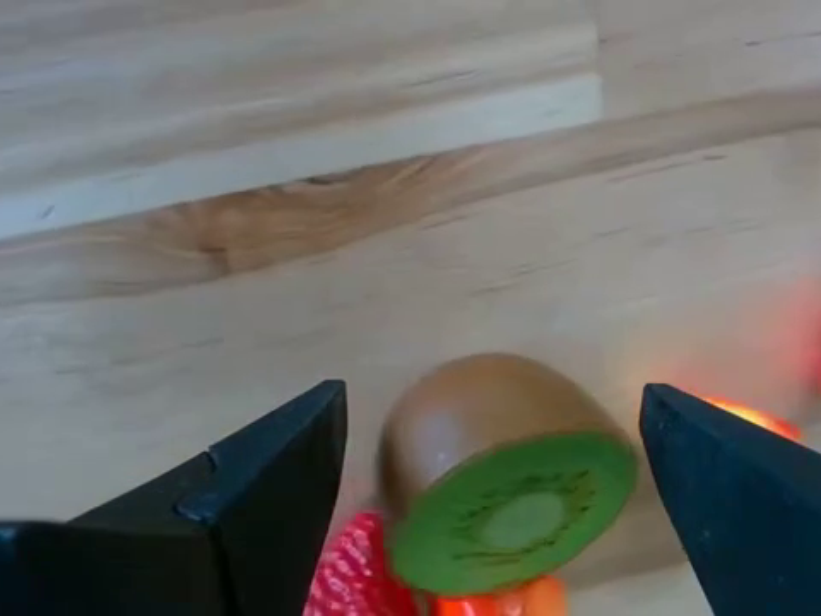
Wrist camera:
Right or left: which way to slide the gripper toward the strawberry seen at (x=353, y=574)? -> That's left.
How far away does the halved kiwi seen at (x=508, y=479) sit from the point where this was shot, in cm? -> Around 8.7 centimeters.
